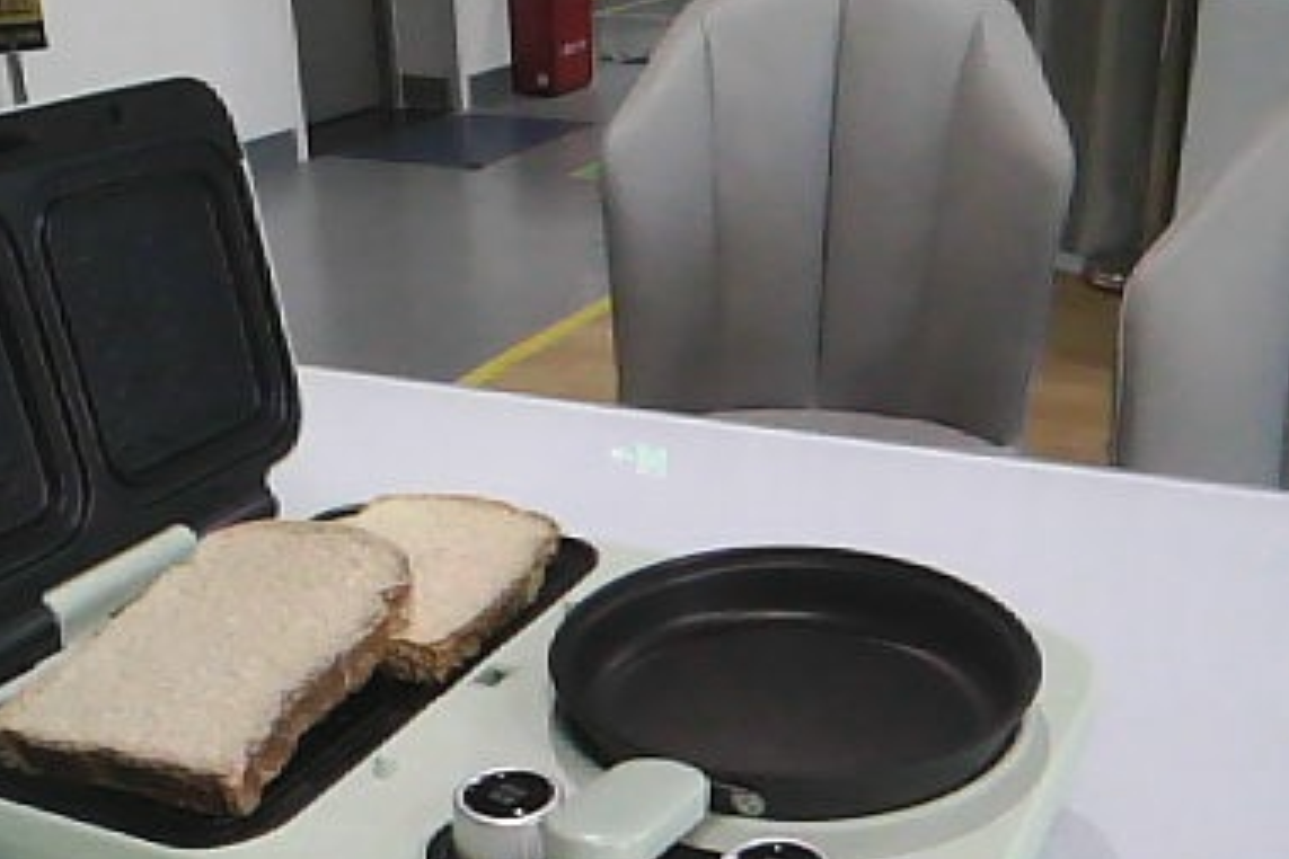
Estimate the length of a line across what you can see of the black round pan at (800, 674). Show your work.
True span ≈ 15.7 cm
Edge pixels: (553, 684), (1040, 684)
Apparent span = 1040 − 553 = 487 px
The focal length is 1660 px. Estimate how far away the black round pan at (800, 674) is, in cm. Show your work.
Distance from the camera = focal length × true span ÷ apparent span = 1660 × 15.7 ÷ 487 = 53.5 cm
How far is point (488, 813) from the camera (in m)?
0.470
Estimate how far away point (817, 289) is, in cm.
184.5
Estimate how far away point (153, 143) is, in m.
0.659
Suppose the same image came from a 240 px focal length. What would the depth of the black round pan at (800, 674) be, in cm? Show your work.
Distance from the camera = focal length × true span ÷ apparent span = 240 × 15.7 ÷ 487 = 7.7 cm
